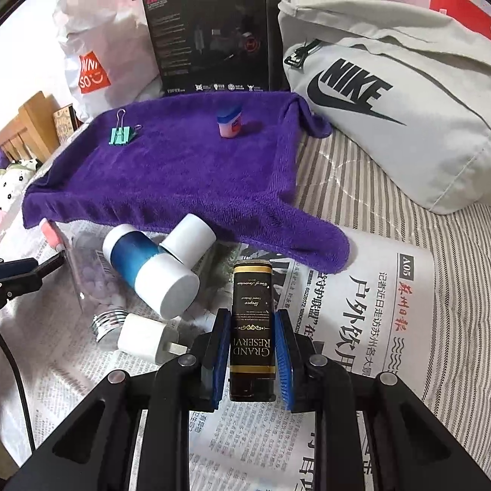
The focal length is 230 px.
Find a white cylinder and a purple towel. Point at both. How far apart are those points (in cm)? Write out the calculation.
White cylinder: pixel (191, 237), depth ≈ 15.2 cm
Purple towel: pixel (191, 170), depth ≈ 21.9 cm
Gap in the image plane ≈ 7.8 cm
Depth gap = 21.9 - 15.2 = 6.7 cm
Distance = √(gap in the image plane² + depth gap²) = √(7.8² + 6.7²) = 10.3 cm
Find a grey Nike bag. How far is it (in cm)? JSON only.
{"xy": [417, 113], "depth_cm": 13.2}
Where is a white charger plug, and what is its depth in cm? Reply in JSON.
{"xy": [145, 338], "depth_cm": 11.8}
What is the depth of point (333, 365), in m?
0.072
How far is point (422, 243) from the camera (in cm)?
16.8
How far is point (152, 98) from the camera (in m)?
0.349
